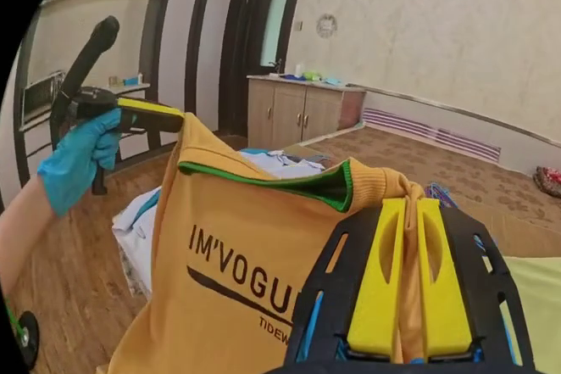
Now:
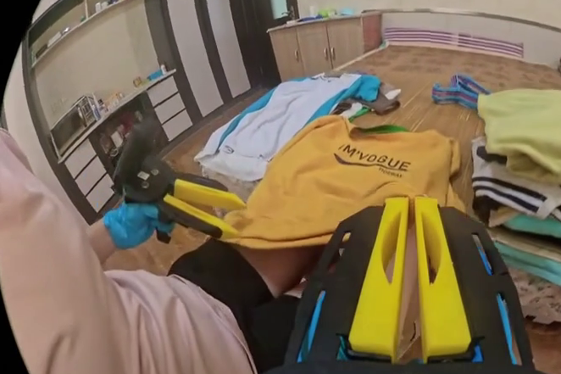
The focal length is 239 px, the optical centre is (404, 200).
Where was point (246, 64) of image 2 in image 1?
[219, 104]
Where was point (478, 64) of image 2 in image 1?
[454, 166]
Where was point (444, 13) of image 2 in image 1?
[428, 104]
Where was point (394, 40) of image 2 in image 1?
[371, 122]
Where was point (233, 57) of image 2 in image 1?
[209, 92]
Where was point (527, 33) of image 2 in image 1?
[506, 138]
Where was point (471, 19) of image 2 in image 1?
[453, 116]
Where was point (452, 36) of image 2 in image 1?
[431, 131]
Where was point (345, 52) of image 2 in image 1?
[318, 123]
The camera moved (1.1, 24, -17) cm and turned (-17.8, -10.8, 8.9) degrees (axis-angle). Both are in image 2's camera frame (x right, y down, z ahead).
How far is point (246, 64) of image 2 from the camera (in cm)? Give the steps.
In image 1: (219, 104)
Lens distortion: too large to triangulate
Depth by eye ≈ 273.7 cm
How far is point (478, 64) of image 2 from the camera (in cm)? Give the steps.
In image 1: (454, 166)
Lens distortion: too large to triangulate
Depth by eye ≈ 169.0 cm
